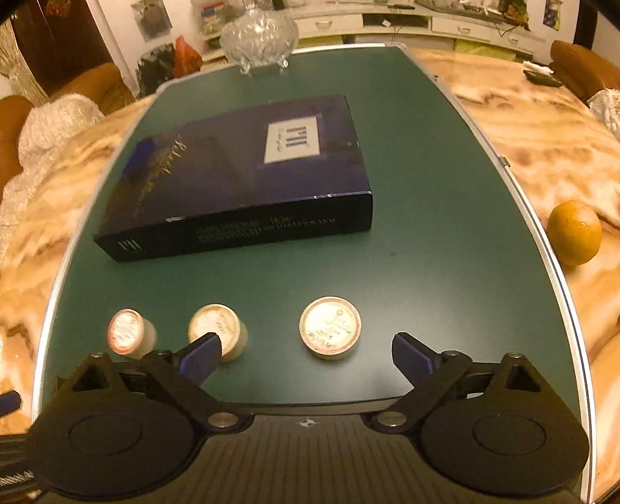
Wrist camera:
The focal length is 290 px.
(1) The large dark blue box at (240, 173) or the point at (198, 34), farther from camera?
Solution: the point at (198, 34)
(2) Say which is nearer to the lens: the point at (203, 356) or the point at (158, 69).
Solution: the point at (203, 356)
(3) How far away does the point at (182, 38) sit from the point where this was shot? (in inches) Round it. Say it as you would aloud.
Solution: fifty-two inches
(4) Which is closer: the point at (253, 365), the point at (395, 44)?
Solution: the point at (253, 365)
